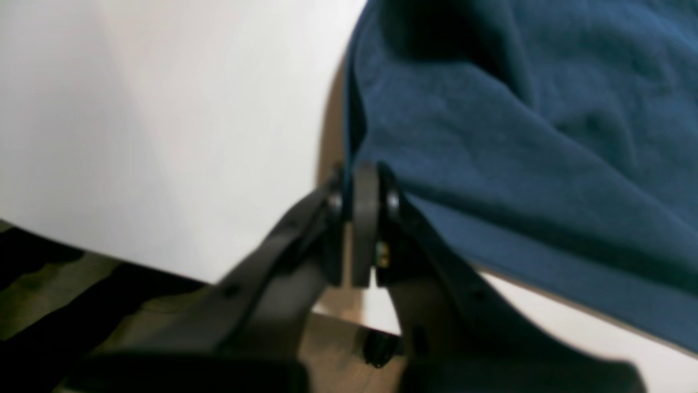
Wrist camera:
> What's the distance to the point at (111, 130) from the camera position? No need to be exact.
about 10 cm
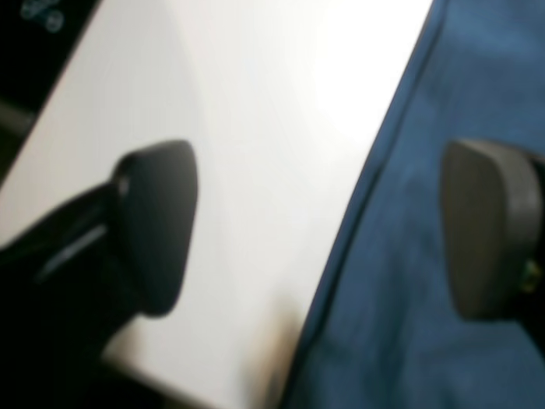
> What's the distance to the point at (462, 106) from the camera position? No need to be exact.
about 22 cm
